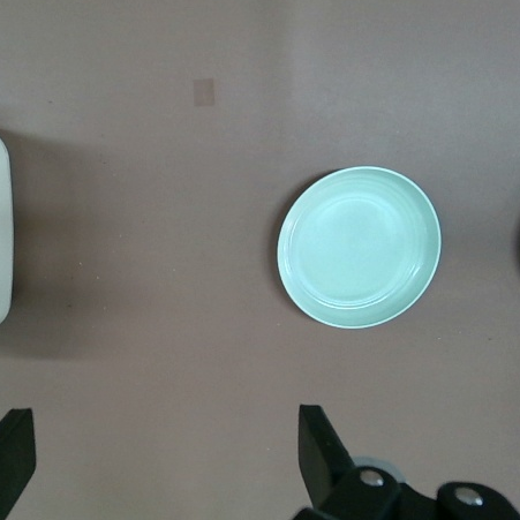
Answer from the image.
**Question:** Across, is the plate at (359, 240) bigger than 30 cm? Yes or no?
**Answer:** no

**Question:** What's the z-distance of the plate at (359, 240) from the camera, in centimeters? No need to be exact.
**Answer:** 55 cm

